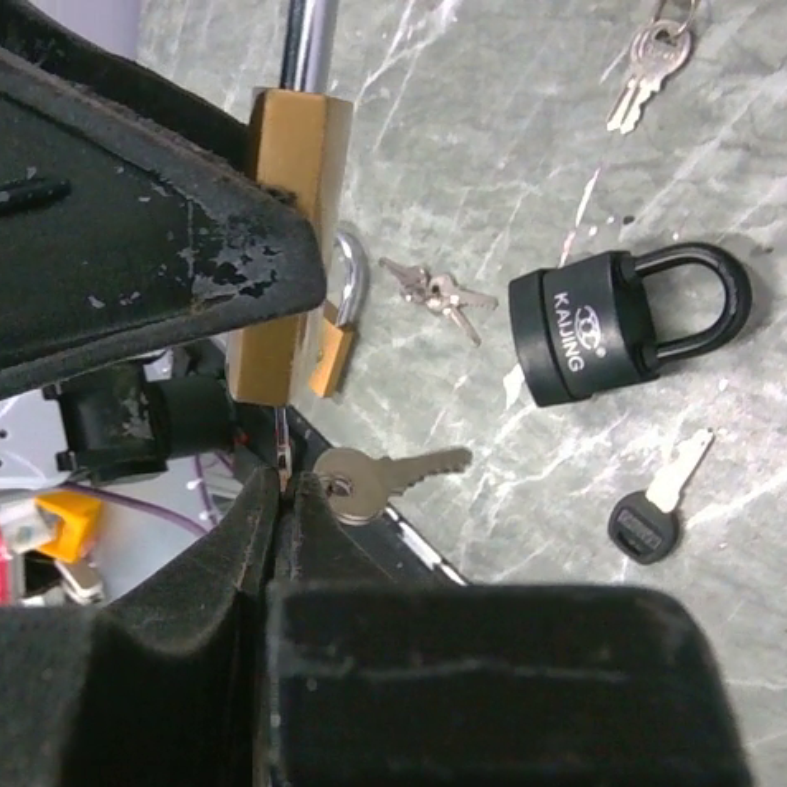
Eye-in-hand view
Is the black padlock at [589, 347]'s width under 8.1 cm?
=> yes
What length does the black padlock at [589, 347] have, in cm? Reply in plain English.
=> I make the black padlock at [589, 347] about 8.7 cm.
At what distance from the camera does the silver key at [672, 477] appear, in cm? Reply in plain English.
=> 28.4 cm, roughly.
